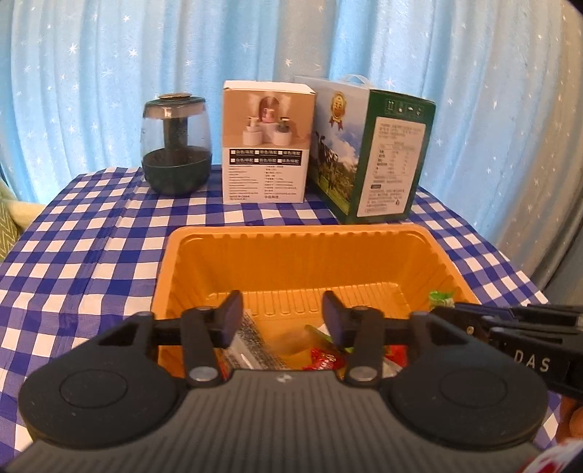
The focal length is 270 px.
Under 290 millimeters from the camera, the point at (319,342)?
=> yes
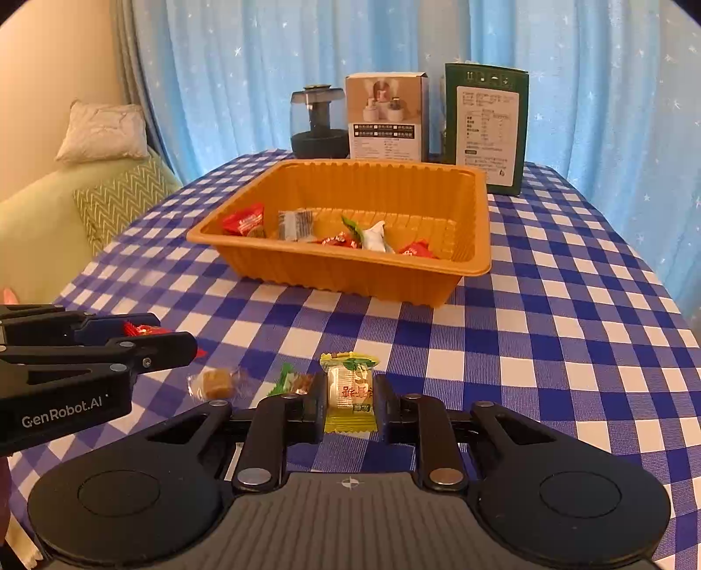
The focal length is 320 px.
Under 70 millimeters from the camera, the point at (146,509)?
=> yes
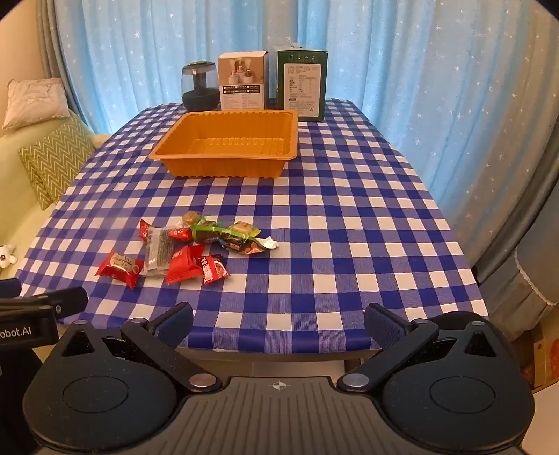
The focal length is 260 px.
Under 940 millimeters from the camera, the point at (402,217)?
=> yes
